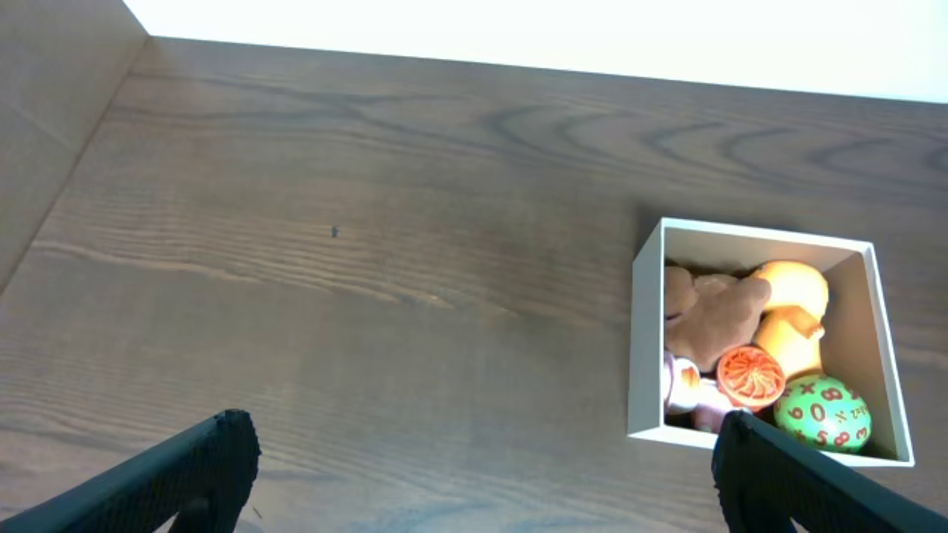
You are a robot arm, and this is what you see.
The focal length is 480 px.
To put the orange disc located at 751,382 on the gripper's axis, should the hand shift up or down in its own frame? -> Down.
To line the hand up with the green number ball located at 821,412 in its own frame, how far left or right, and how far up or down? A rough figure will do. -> 27 cm to the right, 19 cm down.
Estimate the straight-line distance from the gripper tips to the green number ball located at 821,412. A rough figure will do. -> Around 40 cm.
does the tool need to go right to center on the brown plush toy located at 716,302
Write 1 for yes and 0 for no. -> 1
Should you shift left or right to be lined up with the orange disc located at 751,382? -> Right.
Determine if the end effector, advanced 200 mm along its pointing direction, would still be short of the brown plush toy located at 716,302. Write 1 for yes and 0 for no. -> 1
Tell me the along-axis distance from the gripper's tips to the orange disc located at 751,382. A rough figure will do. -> Around 25 cm.
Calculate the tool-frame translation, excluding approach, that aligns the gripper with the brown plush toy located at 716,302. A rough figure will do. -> 21 cm to the right, 14 cm down.
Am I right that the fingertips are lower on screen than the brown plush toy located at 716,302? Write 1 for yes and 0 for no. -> 1.
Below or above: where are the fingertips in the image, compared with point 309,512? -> Above.
